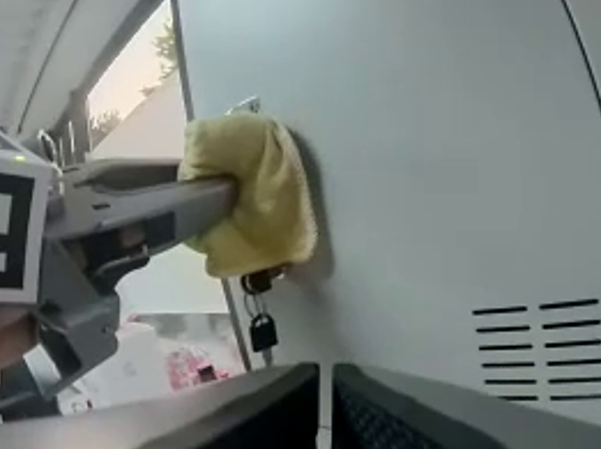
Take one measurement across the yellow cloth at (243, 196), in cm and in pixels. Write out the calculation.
True size ≈ 10.7 cm
Opposite edges: (225, 116), (259, 267)
Apparent size = √((259 − 225)² + (267 − 116)²) = 155 px
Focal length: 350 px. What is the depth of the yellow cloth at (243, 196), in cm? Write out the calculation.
Depth = focal length × true size ÷ apparent size = 350 × 10.7 ÷ 155 = 24.2 cm
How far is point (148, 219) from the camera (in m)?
0.178
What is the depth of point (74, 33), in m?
1.805
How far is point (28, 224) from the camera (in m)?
0.119
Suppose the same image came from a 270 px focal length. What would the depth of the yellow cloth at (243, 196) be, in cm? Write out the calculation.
Depth = focal length × true size ÷ apparent size = 270 × 10.7 ÷ 155 = 18.6 cm
